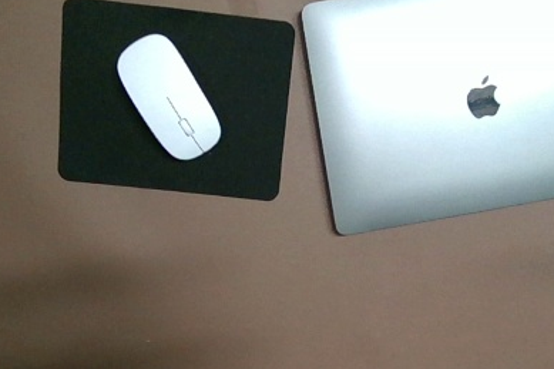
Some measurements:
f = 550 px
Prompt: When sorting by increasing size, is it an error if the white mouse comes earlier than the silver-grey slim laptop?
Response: No.

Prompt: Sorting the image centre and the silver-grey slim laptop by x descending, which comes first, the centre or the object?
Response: The object.

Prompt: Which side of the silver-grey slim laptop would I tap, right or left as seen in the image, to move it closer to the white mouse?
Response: Right.

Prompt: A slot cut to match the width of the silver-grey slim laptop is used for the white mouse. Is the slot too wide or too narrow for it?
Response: Too wide.

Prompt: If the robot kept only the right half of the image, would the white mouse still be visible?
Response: No.

